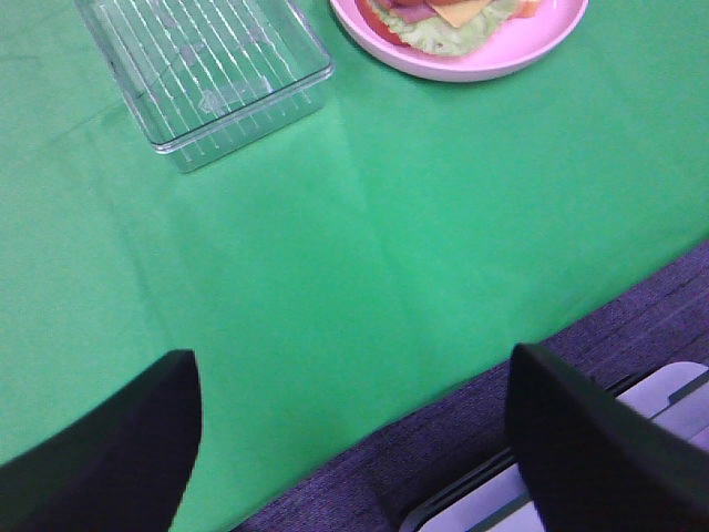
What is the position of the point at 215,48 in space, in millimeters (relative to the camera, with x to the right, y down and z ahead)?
(-106, -150, 427)

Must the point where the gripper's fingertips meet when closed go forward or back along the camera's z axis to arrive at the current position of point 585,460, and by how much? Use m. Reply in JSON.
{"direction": "back", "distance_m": 0.034}

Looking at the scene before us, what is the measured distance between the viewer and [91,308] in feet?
1.175

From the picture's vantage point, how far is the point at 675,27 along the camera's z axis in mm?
451

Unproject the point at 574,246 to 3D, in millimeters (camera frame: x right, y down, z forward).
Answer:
(155, 3, 384)

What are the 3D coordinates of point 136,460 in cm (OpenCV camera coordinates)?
(-3.4, 3.5, 8.8)

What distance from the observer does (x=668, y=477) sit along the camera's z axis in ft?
0.230

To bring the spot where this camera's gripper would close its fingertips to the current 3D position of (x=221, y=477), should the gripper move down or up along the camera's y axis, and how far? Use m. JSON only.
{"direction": "down", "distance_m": 0.107}

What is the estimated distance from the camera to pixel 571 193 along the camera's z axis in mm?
397

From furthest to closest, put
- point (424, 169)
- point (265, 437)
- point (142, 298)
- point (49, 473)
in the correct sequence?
point (424, 169), point (142, 298), point (265, 437), point (49, 473)

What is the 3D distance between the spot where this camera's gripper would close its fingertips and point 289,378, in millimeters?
235

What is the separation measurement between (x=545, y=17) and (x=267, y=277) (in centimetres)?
30.3

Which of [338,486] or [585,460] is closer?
[585,460]

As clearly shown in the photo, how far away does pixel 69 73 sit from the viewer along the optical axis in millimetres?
417

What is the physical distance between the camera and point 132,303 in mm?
360

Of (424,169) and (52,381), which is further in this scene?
(424,169)

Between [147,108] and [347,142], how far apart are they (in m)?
0.151

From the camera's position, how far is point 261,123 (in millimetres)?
391

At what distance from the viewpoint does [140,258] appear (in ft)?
1.215

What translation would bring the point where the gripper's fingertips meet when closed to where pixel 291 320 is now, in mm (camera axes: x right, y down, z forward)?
(-40, 20, 238)

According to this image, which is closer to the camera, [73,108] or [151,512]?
[151,512]

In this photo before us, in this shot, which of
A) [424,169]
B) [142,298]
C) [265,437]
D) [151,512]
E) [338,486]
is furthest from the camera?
[338,486]

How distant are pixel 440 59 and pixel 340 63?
0.252 feet

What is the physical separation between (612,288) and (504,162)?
115 mm

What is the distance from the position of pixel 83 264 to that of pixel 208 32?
201 millimetres

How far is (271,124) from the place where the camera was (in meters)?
0.396

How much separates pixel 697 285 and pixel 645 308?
13.7 cm
